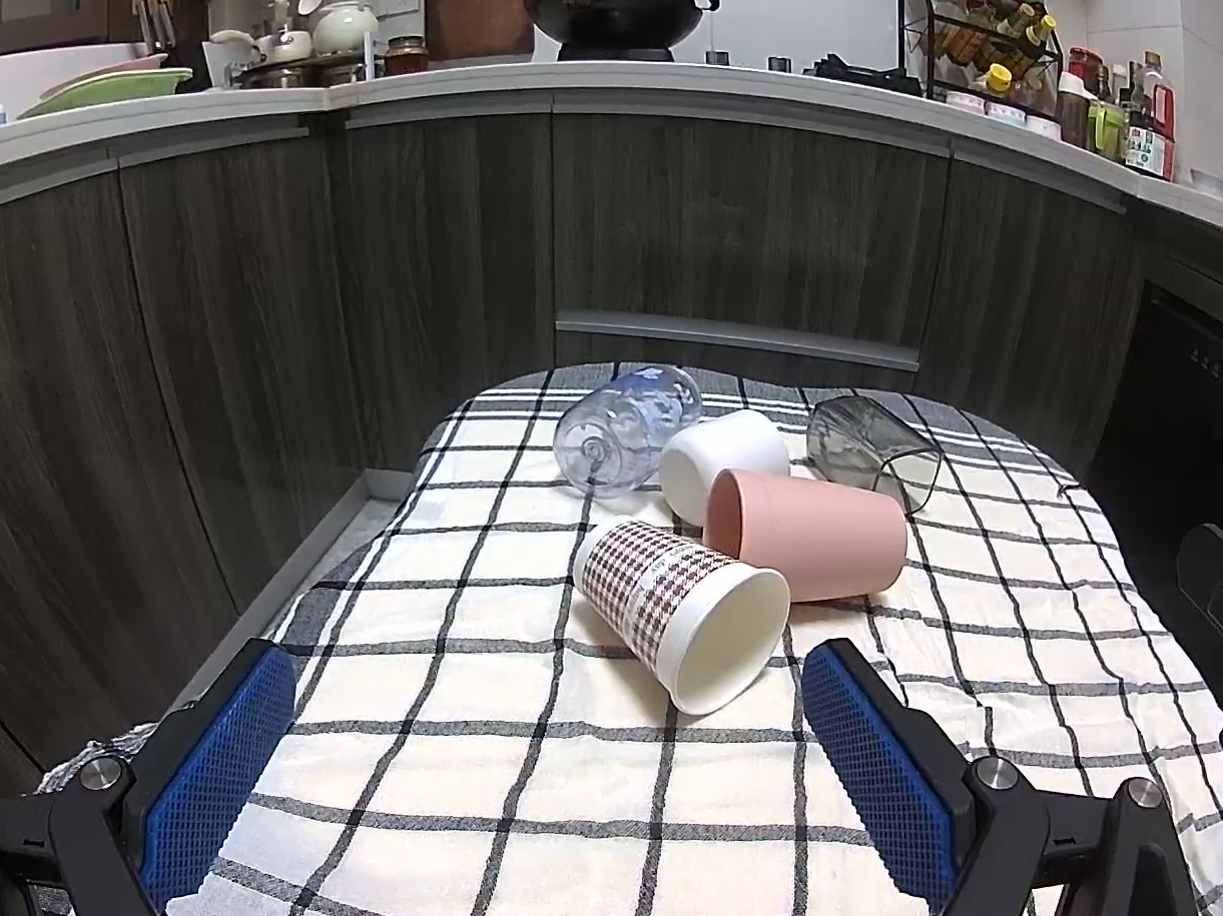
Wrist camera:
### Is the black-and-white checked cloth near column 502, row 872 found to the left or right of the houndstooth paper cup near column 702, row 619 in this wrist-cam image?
left

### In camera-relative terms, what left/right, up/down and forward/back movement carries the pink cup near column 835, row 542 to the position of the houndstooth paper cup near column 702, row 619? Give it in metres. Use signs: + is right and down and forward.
(-0.088, 0.022, -0.060)

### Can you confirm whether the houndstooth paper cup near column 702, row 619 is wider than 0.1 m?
Nope.

